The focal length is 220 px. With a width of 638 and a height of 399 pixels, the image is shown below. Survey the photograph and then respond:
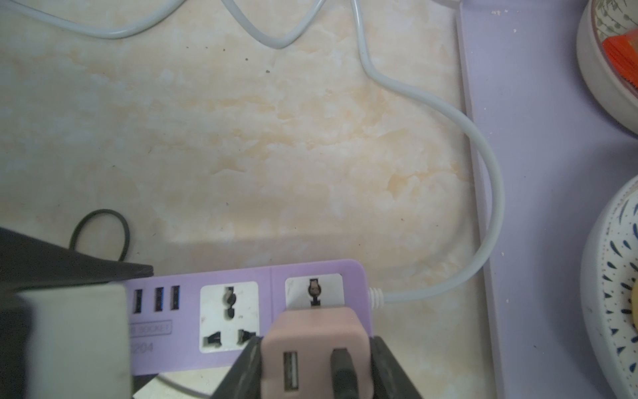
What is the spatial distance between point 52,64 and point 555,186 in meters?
0.42

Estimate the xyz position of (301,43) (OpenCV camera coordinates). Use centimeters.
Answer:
(-1.2, -13.5, 20.0)

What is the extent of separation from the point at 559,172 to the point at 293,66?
231 mm

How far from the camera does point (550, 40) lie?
20.3cm

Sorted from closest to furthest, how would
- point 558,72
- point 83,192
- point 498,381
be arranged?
point 498,381 < point 83,192 < point 558,72

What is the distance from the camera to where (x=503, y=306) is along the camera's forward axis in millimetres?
157

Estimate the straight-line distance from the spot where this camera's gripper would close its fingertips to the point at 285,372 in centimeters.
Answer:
2.1

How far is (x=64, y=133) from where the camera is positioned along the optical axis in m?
0.18

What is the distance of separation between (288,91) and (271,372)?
0.600 feet

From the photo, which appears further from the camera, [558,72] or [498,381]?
[558,72]

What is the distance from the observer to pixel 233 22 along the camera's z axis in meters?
0.20

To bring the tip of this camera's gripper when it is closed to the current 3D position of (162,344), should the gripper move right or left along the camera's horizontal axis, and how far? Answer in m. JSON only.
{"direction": "left", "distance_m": 0.082}

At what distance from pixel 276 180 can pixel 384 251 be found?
0.10 metres

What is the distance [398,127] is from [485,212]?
9.0 cm

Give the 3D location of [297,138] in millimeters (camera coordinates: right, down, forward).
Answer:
(-15, -50, 181)

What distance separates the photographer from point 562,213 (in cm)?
17.0

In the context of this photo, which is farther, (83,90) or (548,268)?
(83,90)

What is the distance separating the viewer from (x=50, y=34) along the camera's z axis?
19.5 cm

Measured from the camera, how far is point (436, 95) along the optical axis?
0.19 m

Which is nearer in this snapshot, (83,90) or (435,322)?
(435,322)

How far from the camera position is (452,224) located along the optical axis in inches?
6.67

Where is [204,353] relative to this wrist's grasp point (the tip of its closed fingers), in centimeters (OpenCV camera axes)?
(-5.8, 2.1, 2.0)

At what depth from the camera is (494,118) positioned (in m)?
0.19

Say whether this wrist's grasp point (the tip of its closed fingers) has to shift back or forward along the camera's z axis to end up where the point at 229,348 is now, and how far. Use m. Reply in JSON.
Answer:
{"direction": "forward", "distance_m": 0.021}

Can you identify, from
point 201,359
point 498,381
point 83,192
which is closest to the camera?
point 201,359

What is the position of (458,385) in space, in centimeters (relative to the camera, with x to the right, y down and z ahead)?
(9.5, 11.2, 14.8)

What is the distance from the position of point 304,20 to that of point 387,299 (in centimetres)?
23.1
